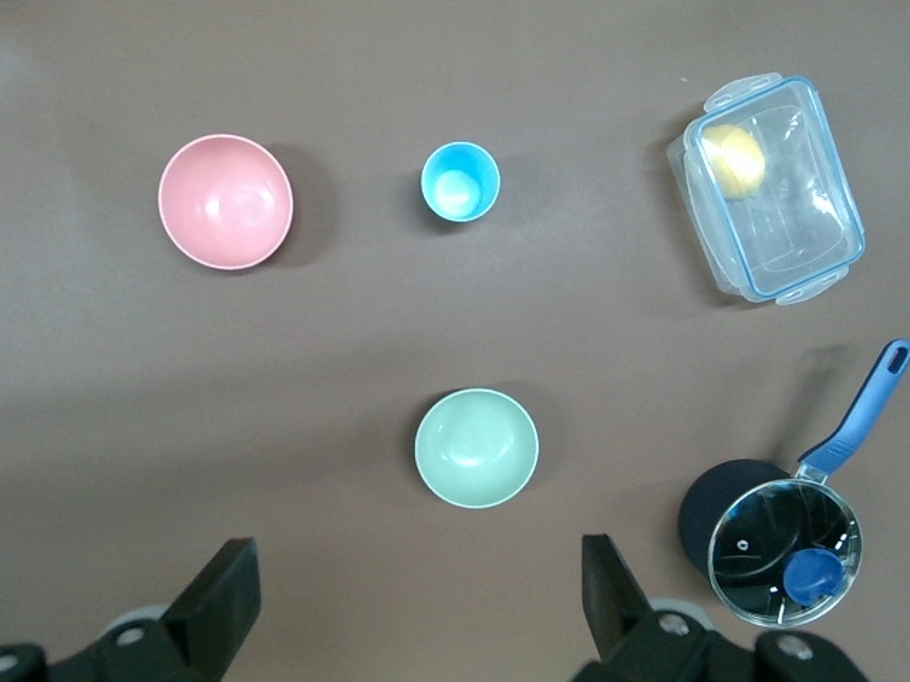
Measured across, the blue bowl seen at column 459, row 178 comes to 8.1 cm.
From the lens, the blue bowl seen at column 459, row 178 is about 59.3 cm away.
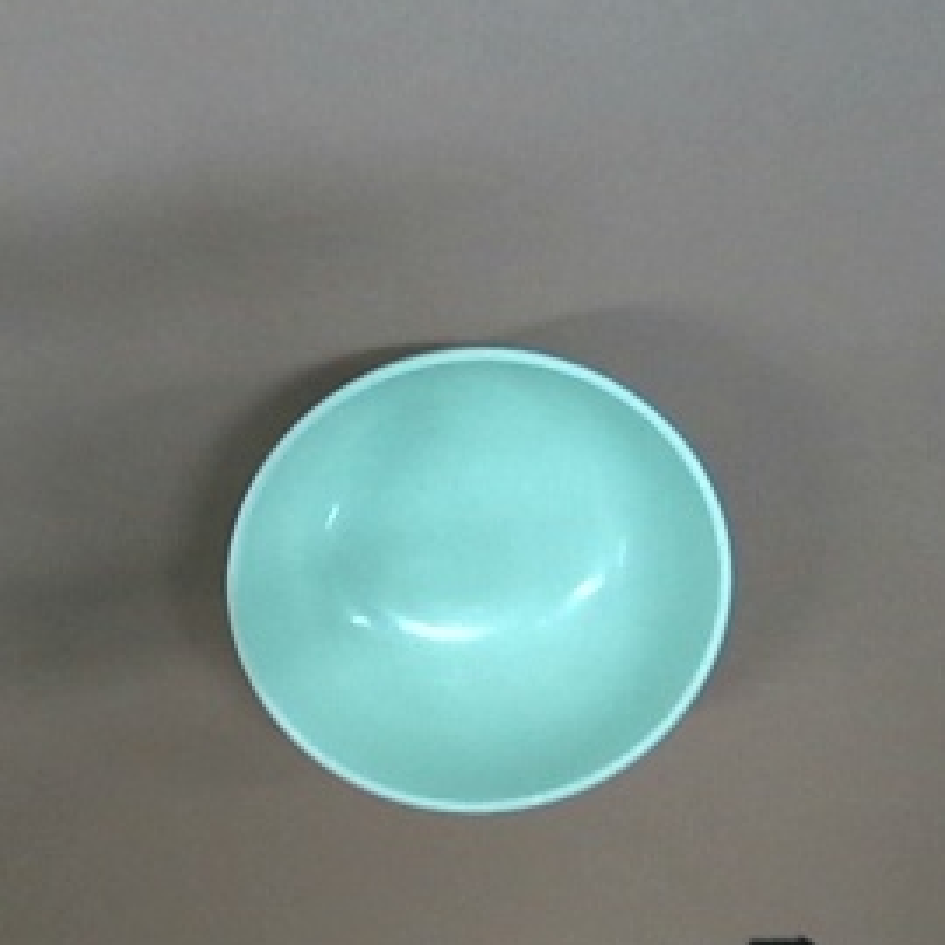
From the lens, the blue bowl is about 41.2 cm away.
